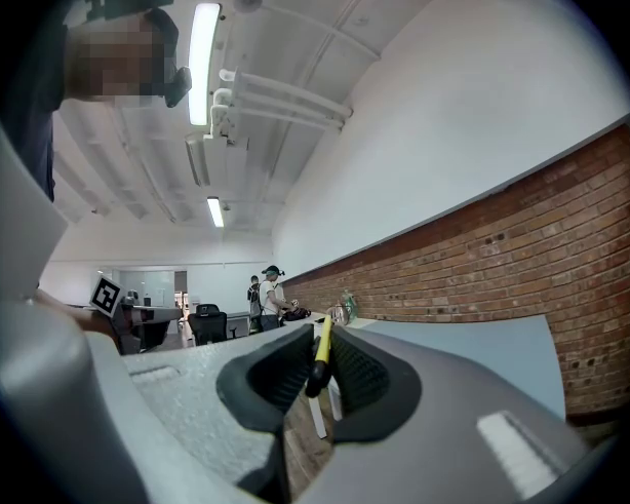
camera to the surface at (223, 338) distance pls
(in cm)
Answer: It's 173.5 centimeters away.
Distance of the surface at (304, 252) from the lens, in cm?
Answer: The camera is 241.5 centimeters from the surface at (304, 252).
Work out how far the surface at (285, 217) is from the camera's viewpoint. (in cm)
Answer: 331.2 centimeters, roughly.
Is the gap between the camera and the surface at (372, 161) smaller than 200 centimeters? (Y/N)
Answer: Y.
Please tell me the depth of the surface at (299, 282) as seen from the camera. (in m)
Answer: 3.063 meters.
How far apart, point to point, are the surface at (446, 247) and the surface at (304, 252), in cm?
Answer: Looks like 190.7 centimeters.
